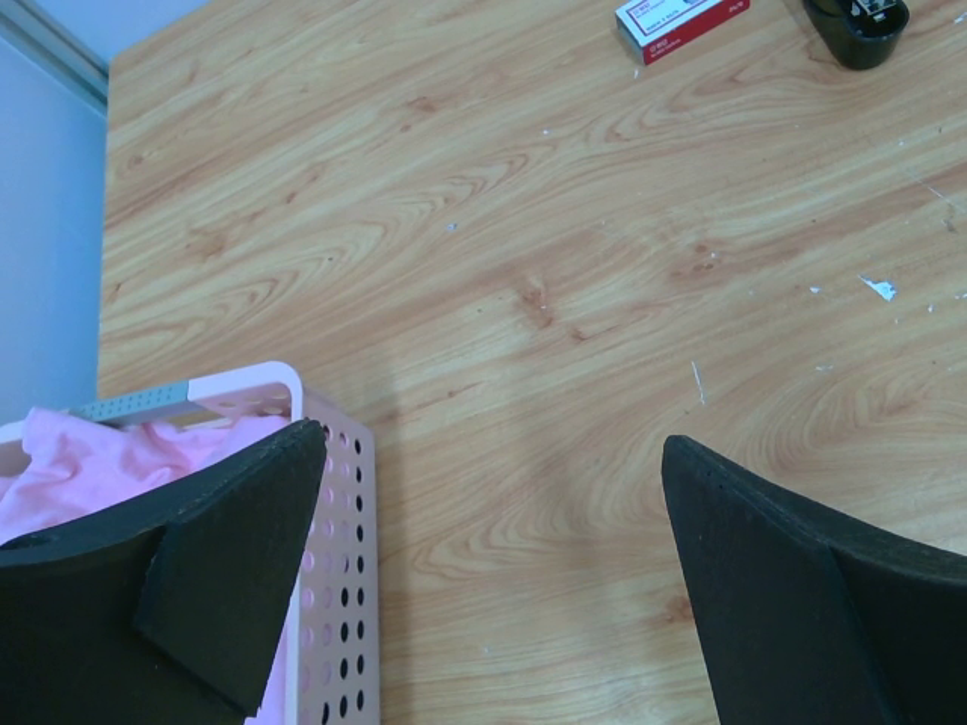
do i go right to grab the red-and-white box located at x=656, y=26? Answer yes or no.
yes
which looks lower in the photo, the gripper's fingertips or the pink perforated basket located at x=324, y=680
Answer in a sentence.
In the photo, the pink perforated basket located at x=324, y=680 appears lower than the gripper's fingertips.
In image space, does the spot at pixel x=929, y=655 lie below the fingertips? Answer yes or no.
Yes.
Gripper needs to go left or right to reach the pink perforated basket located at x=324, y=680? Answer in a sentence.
To bring the tool in line with the pink perforated basket located at x=324, y=680, nudge it left.
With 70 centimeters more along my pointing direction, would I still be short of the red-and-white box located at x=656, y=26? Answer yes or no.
no
